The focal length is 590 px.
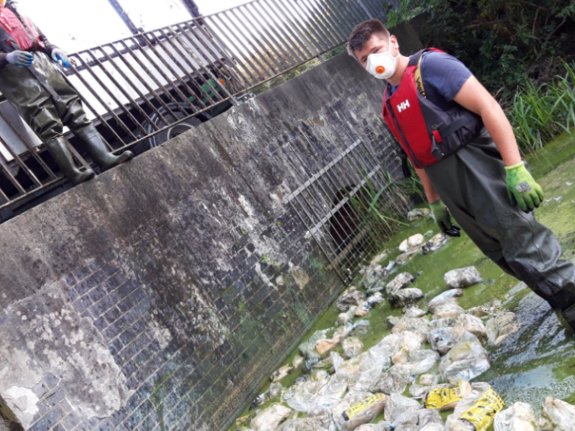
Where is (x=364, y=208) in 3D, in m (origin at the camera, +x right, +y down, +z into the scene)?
(0.82, -0.07, 6.29)

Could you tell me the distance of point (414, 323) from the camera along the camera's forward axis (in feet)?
12.9

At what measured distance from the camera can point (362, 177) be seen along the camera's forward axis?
21.7ft

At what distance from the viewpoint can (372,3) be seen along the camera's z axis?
30.4 feet

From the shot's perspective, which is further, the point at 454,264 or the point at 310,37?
the point at 310,37

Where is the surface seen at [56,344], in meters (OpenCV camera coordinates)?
(-1.37, 0.76, 3.46)

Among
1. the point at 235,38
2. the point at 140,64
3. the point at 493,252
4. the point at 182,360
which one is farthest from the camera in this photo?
the point at 235,38

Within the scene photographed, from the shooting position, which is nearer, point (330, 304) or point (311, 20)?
point (330, 304)

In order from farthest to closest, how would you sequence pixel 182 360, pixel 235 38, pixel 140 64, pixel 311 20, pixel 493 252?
pixel 311 20
pixel 235 38
pixel 140 64
pixel 182 360
pixel 493 252

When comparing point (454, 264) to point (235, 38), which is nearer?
point (454, 264)

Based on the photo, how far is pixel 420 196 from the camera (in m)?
6.77

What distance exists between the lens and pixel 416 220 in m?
6.30

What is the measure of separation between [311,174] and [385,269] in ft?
4.07

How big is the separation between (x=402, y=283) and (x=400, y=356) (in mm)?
1257

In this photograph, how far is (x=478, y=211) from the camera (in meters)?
2.99

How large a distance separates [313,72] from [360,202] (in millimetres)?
1669

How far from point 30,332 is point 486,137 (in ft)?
9.00

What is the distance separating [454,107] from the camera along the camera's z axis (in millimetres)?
2893

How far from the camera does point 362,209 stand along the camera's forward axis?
628 centimetres

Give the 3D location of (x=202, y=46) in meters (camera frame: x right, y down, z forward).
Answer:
(-0.88, -1.77, 6.12)

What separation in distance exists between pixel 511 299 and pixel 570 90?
381 cm

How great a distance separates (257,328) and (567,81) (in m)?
5.63

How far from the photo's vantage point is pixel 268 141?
5.69 m
